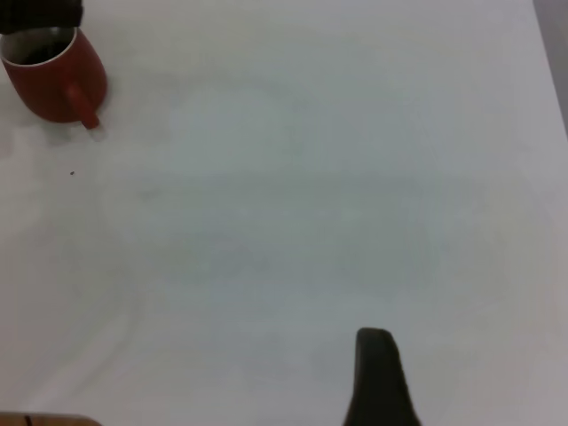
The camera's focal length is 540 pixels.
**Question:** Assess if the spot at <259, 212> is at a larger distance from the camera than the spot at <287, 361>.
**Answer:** yes

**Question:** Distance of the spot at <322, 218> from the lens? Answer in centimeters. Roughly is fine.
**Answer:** 54 cm

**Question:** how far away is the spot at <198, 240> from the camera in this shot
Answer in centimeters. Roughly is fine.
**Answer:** 53 cm

